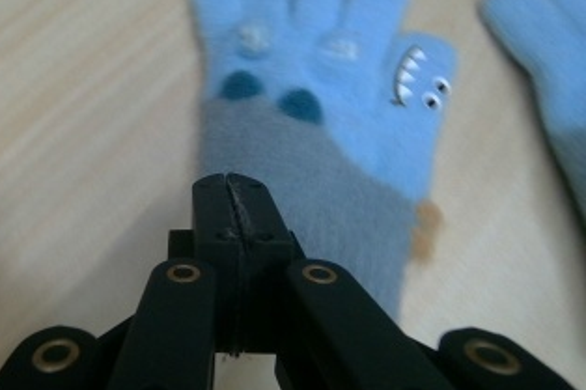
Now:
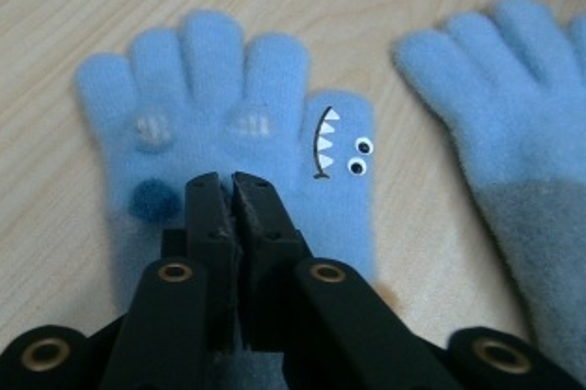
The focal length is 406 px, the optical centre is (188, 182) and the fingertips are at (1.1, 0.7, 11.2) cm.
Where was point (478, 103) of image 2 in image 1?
[565, 53]
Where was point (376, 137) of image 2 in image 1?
[454, 80]
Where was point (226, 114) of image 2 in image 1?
[320, 36]
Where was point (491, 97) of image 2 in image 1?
[579, 47]
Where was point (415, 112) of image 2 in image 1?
[496, 62]
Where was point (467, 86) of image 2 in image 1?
[554, 36]
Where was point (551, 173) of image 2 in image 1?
out of view
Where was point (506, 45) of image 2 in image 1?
out of view
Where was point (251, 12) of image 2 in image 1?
out of view
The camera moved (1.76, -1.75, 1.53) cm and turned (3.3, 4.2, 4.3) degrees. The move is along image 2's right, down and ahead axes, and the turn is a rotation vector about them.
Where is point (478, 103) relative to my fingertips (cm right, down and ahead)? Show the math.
Same point in image 1: (565, 53)
Lens distortion: small
Without the rotation = (565, 53) rotated by (-3.3, -4.2, -4.3) degrees = (498, 61)
Disparity in y = 61 − 103 = -42 px
Pixels from centre = 61 − 182 = -121 px
Depth = (focal length × move down − pixels from centre × move ahead) / disparity = (406 × (-1.75) − (-121) × 1.53) / (-42) = (-710.5 − (-185.13)) / (-42) = -525.37 / (-42) = 12.5 cm
Right of the camera ≈ 9.1 cm
Down from the camera ≈ -2.5 cm
From the fingertips = (right, down, depth) − fingertips = (9.1, -2.5, 12.5) − (1.1, 0.7, 11.2) = (8.0, -3.2, 1.3) cm
Would closing now pinch that exact spot? no
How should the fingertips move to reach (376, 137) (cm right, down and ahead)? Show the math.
Same point in image 1: (454, 80)
Lens distortion: small
Without the rotation = (454, 80) rotated by (-3.3, -4.2, -4.3) degrees = (403, 91)
Disparity in y = 91 − 137 = -46 px
Pixels from centre = 91 − 182 = -91 px
Depth = (focal length × move down − pixels from centre × move ahead) / disparity = (406 × (-1.75) − (-91) × 1.53) / (-46) = (-710.5 − (-139.23)) / (-46) = -571.27 / (-46) = 12.4 cm
Right of the camera = (x − centre x) × depth / focal length = (376 − 188) × 12.4 / 406 = 5.7 cm
Down from the camera = (y − centre y) × depth / focal length = (137 − 182) × 12.4 / 406 = -1.4 cm
From the fingertips = (right, down, depth) − fingertips = (5.7, -1.4, 12.4) − (1.1, 0.7, 11.2) = (4.6, -2.1, 1.2) cm
Would closing now pinch that exact spot? no
